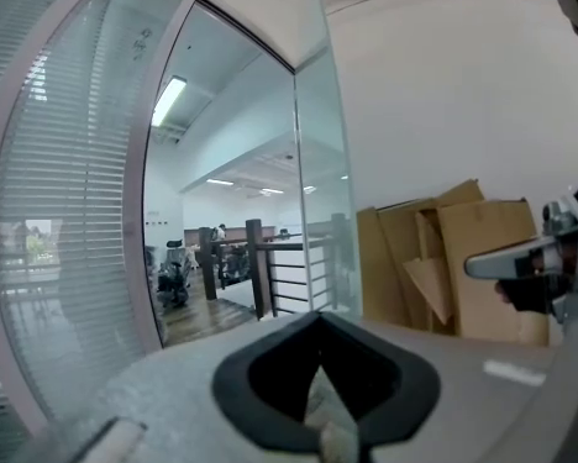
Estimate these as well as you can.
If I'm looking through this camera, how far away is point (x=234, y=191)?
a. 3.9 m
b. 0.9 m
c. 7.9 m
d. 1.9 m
a. 3.9 m

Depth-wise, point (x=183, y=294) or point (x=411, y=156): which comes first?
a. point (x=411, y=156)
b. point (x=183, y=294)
a. point (x=411, y=156)

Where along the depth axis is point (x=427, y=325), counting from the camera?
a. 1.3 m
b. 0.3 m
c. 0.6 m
c. 0.6 m

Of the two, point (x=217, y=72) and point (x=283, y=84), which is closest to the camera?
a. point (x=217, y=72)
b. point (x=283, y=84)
b. point (x=283, y=84)

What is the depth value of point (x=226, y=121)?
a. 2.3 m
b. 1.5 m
a. 2.3 m

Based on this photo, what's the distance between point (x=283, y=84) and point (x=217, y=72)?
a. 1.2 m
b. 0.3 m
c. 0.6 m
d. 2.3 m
a. 1.2 m

